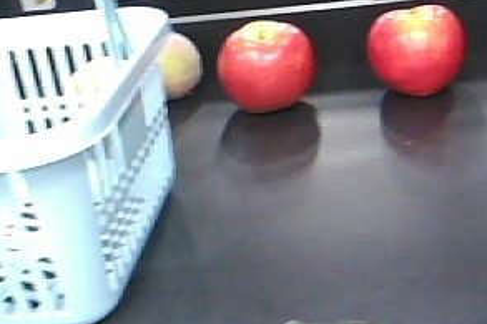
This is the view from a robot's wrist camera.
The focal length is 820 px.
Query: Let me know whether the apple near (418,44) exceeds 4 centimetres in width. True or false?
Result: true
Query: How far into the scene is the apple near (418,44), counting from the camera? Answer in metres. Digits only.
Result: 0.815
